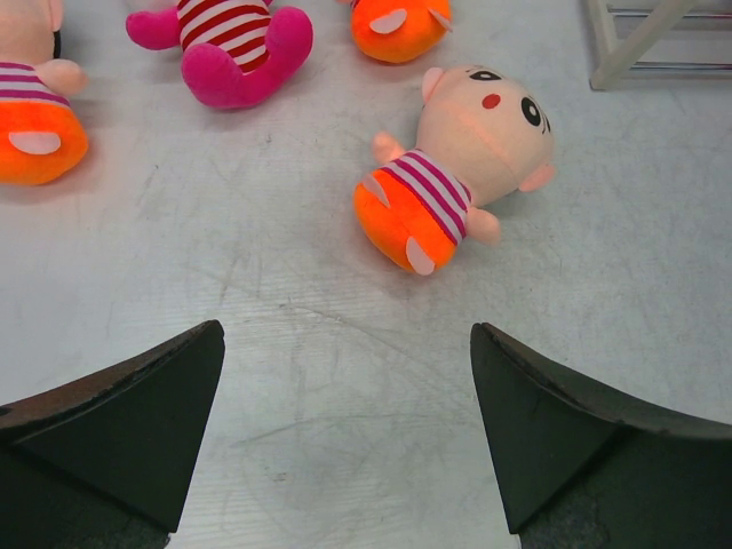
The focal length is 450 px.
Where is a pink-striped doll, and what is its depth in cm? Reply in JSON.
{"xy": [243, 52], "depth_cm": 34.8}
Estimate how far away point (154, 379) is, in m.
0.100
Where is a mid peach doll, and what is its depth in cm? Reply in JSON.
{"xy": [484, 148], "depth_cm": 31.4}
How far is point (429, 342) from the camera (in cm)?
37.0
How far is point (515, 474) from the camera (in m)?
0.106
